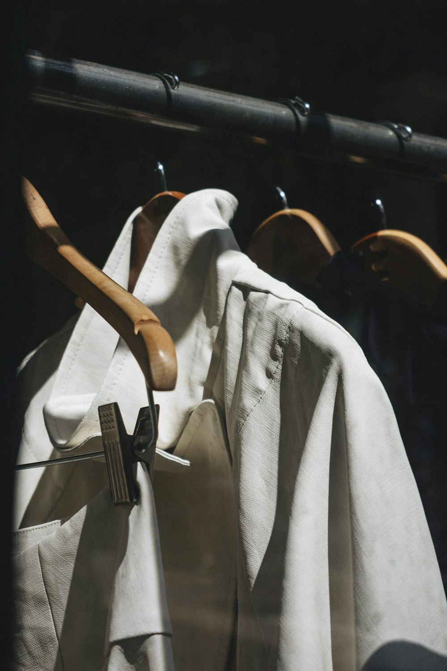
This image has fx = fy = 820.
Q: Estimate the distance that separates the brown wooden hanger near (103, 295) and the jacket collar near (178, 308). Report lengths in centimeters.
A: Just about 14 centimetres.
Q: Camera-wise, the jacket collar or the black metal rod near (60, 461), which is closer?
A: The black metal rod, by the look of it.
